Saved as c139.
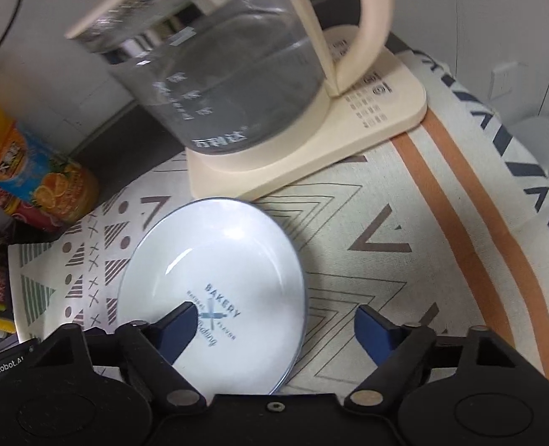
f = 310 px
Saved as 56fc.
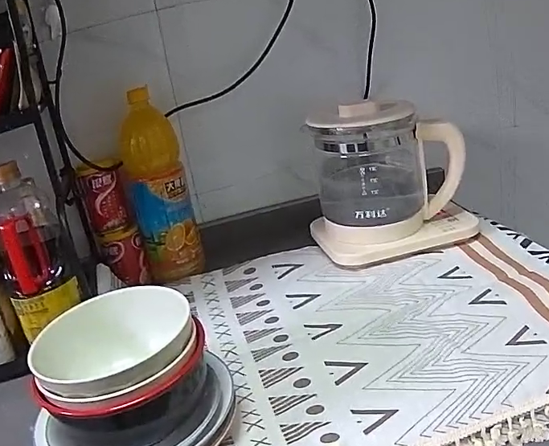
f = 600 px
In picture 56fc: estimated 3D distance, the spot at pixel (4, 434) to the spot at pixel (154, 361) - 28 centimetres
